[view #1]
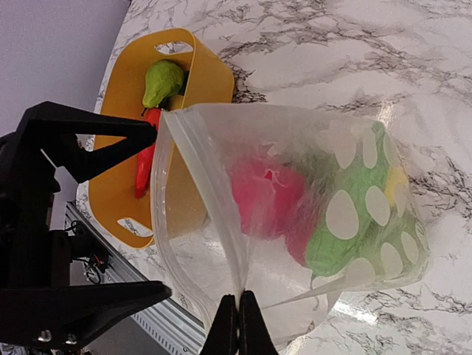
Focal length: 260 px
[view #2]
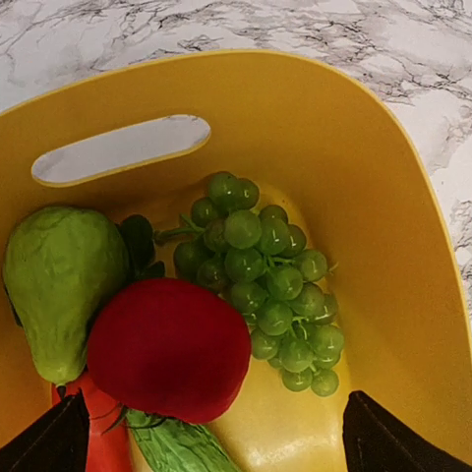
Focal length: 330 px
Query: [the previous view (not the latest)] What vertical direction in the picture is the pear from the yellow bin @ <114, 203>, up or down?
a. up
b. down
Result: a
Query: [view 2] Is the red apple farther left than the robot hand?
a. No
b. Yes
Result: b
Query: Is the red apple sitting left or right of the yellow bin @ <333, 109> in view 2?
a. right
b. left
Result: b
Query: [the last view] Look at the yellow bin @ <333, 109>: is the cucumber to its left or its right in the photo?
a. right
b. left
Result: b
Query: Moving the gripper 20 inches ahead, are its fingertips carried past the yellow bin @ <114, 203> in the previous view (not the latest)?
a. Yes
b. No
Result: a
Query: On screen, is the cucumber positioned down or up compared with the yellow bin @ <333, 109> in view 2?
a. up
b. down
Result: b
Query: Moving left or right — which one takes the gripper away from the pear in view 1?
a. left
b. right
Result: b
